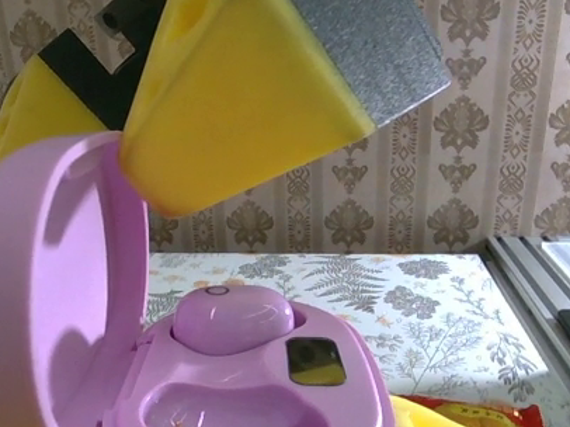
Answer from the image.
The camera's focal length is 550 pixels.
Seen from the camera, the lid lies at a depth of 2.8 in.
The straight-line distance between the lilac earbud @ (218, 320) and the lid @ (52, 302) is 1.1 in.
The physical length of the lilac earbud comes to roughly 0.8 in.
